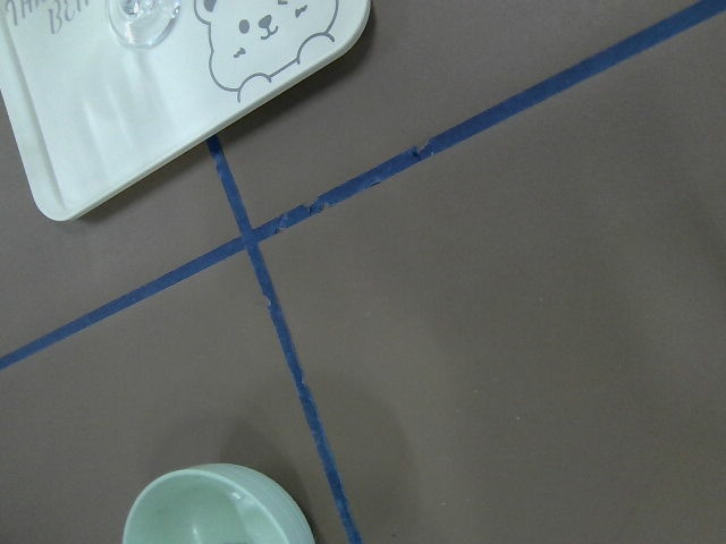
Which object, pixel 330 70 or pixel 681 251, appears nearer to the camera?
pixel 681 251

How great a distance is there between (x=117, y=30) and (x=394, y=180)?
251 mm

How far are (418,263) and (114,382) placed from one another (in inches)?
10.46

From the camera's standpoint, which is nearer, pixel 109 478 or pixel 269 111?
pixel 269 111

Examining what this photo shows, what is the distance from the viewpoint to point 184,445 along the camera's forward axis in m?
0.389

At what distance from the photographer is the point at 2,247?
0.456 m

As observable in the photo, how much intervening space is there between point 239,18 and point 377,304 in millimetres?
214

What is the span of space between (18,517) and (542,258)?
19.52 inches

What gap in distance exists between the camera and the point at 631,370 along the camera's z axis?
0.277 metres

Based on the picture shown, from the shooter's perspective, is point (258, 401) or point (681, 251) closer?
point (681, 251)

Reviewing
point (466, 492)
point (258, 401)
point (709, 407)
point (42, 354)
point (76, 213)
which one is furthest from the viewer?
point (42, 354)

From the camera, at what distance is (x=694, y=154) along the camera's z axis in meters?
0.262

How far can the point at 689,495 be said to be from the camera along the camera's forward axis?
0.269 m

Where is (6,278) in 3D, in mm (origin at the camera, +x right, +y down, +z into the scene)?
(-312, 7, 455)

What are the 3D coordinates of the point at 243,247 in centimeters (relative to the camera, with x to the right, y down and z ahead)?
(-8.4, -1.6, 36.3)

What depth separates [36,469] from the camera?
45.1 centimetres

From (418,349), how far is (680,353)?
139 millimetres

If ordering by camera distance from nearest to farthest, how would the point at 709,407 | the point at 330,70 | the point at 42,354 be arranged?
1. the point at 709,407
2. the point at 330,70
3. the point at 42,354

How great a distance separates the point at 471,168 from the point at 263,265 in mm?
152

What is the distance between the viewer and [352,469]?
339 mm

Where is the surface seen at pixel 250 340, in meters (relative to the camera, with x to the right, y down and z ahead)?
(-0.079, 0.049, 0.364)

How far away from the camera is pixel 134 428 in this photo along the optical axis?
1.336 ft

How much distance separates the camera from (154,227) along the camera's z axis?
39.1 cm
